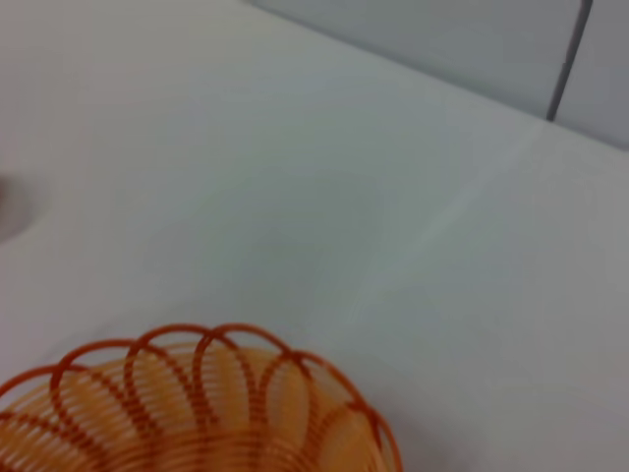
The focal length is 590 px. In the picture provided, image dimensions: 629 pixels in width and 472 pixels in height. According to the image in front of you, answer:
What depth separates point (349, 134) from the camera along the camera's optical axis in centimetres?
39.7

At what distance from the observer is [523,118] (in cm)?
39.5

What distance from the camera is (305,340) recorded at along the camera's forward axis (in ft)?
0.978

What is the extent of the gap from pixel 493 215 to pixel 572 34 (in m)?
0.110

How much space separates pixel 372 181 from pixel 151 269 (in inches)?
5.57

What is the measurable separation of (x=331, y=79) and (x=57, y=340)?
255 mm

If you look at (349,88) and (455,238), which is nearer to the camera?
(455,238)

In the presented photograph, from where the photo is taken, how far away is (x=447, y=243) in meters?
0.332

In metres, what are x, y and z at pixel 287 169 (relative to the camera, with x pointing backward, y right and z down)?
(-0.379, -0.021, -0.043)

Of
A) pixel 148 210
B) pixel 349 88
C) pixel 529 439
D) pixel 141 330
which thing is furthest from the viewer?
pixel 349 88

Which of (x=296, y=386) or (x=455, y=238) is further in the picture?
(x=455, y=238)

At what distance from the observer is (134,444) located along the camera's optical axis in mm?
266

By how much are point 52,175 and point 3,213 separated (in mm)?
39

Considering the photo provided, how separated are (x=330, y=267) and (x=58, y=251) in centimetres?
15.9

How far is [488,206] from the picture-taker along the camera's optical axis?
347 millimetres

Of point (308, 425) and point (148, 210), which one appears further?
point (148, 210)

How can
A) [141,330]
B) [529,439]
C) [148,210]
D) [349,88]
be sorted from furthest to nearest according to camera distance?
[349,88] > [148,210] > [141,330] > [529,439]

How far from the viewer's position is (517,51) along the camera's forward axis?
1.207 feet

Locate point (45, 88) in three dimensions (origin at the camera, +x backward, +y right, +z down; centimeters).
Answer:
(-45.0, -20.6, -11.1)

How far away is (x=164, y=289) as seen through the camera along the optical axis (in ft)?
1.065

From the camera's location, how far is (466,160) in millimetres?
374

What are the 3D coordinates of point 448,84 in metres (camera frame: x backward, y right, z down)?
(-0.423, 0.090, -0.108)

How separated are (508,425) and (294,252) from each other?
142mm
